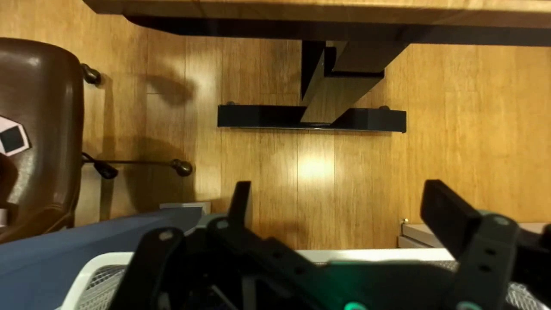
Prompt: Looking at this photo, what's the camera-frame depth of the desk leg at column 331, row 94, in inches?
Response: The desk leg at column 331, row 94 sits about 24.8 inches away.

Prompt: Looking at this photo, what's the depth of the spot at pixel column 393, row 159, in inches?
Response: The spot at pixel column 393, row 159 sits about 44.1 inches away.

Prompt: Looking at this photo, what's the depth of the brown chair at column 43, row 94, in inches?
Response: The brown chair at column 43, row 94 sits about 26.1 inches away.

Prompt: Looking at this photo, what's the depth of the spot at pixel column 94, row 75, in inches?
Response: The spot at pixel column 94, row 75 sits about 43.4 inches away.

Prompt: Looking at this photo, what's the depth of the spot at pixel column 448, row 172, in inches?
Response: The spot at pixel column 448, row 172 sits about 44.1 inches away.

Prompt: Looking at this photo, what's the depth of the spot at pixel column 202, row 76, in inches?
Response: The spot at pixel column 202, row 76 sits about 44.9 inches away.

